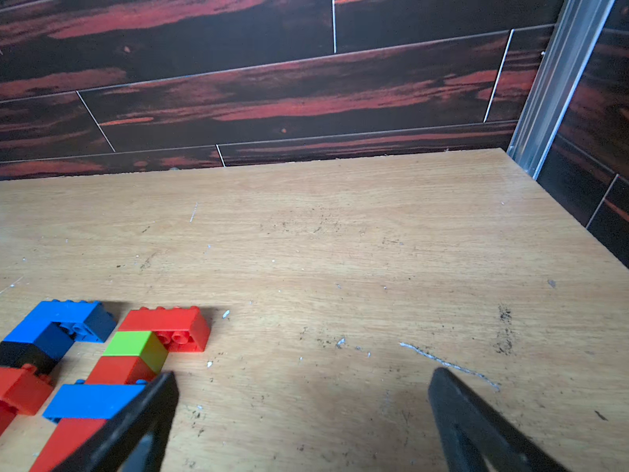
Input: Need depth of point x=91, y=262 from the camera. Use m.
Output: 0.317 meters
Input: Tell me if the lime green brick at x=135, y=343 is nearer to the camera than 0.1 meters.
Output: no
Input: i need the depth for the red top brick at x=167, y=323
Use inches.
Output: 8.0 inches
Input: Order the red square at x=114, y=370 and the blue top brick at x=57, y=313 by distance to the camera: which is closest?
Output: the red square
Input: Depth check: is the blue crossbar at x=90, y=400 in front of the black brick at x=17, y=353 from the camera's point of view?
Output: yes
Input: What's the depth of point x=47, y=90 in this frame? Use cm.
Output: 43.3 centimeters
